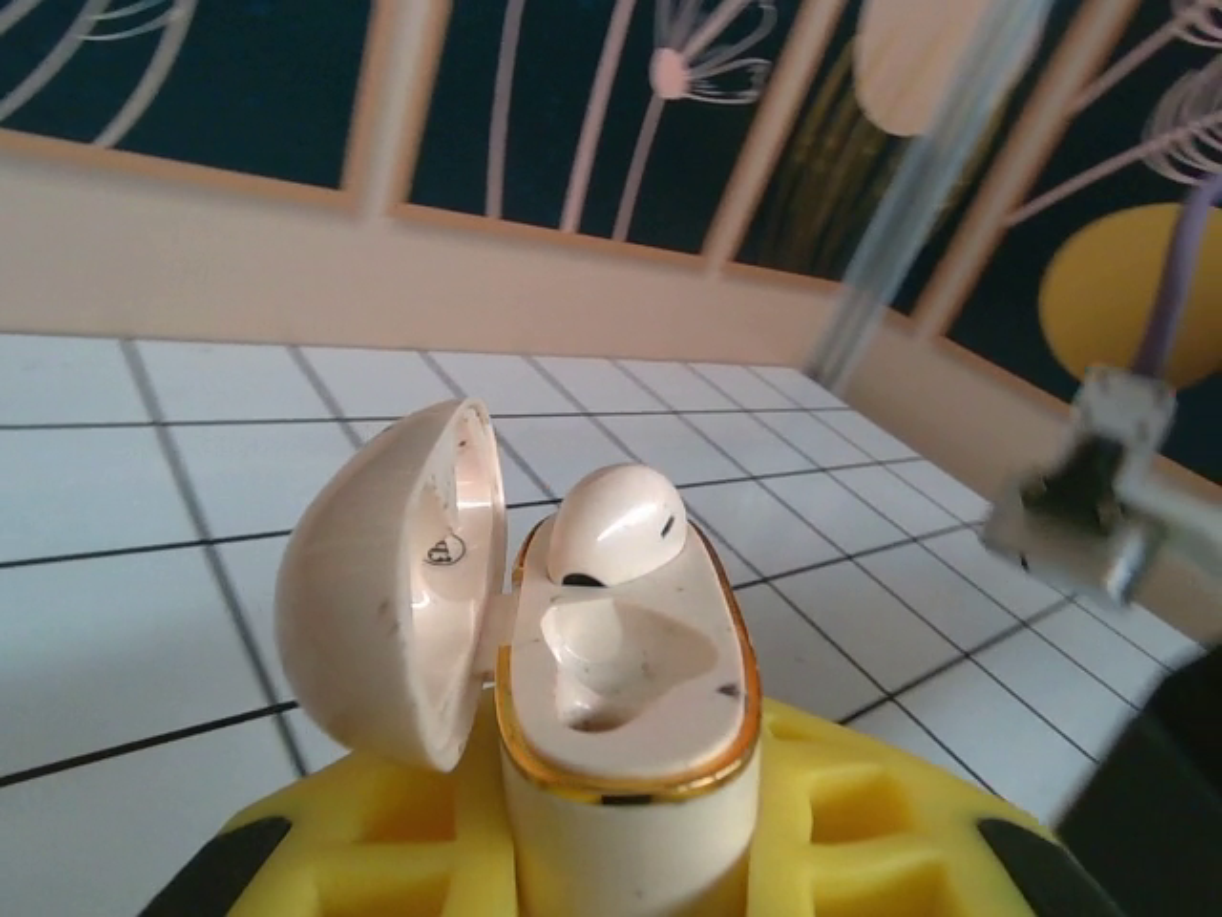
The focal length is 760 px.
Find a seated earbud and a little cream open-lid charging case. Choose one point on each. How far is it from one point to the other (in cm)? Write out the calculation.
Seated earbud: at (621, 524), depth: about 8.1 cm
Little cream open-lid charging case: at (617, 660), depth: about 7.2 cm
Offset in the image plane: about 1.2 cm
Depth offset = 8.1 - 7.2 = 0.9 cm
Straight-line distance = sqrt(offset in the image plane^2 + depth offset^2) = sqrt(1.2^2 + 0.9^2) = 1.5 cm
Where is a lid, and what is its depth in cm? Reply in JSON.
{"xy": [392, 572], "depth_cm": 5.8}
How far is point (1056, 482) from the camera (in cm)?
20.1
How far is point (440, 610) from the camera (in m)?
0.072
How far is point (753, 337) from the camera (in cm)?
84.1
